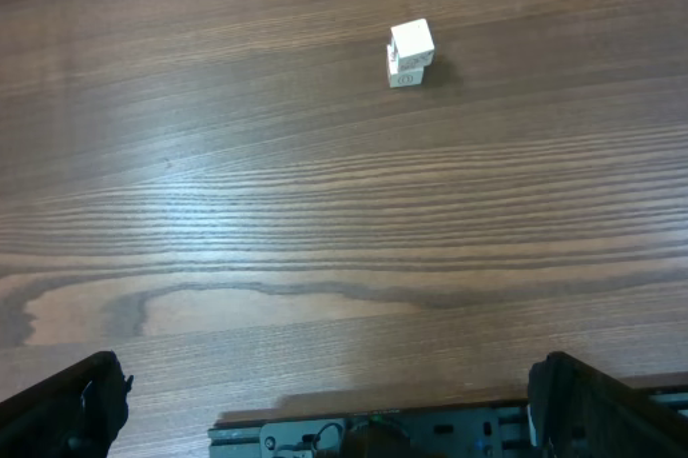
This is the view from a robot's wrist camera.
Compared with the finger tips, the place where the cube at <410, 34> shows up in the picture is higher.
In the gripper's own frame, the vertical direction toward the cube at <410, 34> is up.
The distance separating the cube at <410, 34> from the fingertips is 0.334 m.
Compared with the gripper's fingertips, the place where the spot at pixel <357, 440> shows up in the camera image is lower.
